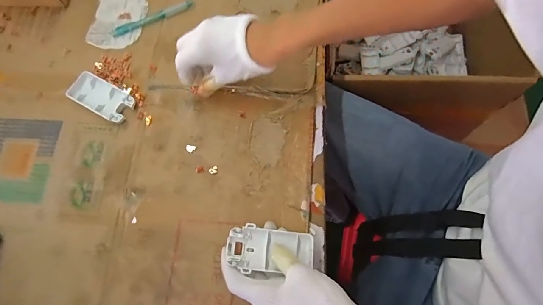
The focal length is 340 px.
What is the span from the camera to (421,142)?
1.764ft

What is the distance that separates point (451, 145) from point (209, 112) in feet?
1.284

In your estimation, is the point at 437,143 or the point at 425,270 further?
the point at 437,143

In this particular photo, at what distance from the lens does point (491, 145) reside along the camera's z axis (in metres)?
0.798

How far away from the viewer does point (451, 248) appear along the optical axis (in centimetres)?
45.1

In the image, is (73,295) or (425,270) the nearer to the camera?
(73,295)

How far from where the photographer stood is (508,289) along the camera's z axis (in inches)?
13.62

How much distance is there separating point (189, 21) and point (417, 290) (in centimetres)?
51.2

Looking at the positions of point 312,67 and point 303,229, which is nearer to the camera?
point 303,229

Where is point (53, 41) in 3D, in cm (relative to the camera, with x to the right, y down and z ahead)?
(-32.9, -16.7, 50.9)

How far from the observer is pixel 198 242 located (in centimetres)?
40.8

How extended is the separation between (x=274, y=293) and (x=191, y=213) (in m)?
0.150

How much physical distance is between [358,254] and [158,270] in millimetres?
359

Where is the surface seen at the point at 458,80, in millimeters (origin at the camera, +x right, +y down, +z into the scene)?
(316, -121, 570)

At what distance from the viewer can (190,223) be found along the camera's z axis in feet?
1.360

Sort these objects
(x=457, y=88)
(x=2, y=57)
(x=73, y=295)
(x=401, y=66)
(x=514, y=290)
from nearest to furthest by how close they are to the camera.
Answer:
(x=514, y=290) → (x=73, y=295) → (x=2, y=57) → (x=457, y=88) → (x=401, y=66)

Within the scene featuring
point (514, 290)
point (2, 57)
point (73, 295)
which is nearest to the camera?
point (514, 290)

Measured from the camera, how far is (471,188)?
48.6 cm

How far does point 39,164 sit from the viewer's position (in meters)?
0.448

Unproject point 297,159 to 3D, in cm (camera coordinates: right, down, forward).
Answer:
(3.3, 1.0, 43.2)

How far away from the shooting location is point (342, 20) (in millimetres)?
359

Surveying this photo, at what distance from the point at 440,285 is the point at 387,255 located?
0.274 feet

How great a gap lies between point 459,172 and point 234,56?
0.382 m
